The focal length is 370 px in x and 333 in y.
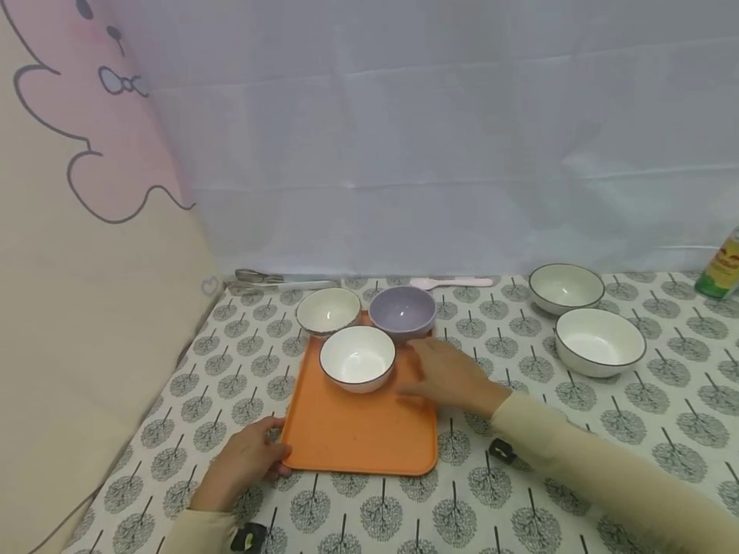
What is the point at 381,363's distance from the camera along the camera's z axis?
59.7cm

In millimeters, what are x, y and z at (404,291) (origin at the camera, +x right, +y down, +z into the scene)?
(62, 29, 661)

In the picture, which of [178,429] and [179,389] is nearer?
[178,429]

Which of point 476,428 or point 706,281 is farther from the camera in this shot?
point 706,281

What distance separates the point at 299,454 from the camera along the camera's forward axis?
1.636 feet

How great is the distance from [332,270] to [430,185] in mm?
280

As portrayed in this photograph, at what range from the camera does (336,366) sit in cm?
59.0

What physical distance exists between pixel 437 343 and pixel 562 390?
197mm

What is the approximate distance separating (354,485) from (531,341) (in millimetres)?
355

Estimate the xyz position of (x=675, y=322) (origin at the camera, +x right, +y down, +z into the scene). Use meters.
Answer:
(0.481, 0.080, 0.582)

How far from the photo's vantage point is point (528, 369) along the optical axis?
1.820 feet

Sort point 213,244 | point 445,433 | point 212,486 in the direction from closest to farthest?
point 212,486 → point 445,433 → point 213,244

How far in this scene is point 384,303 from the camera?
640 mm

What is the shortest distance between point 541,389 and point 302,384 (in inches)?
14.01

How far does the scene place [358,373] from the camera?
0.59m

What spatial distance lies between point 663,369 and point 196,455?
0.68 meters

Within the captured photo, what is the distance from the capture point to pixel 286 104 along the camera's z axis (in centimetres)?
59.0

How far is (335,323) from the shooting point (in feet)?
2.10

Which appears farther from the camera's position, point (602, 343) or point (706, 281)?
point (706, 281)

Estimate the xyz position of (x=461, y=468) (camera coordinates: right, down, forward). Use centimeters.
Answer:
(11.5, 26.6, 46.2)

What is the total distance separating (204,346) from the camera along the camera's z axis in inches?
26.86

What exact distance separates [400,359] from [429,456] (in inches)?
6.73

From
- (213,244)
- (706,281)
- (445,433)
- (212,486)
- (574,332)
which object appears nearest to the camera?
(212,486)
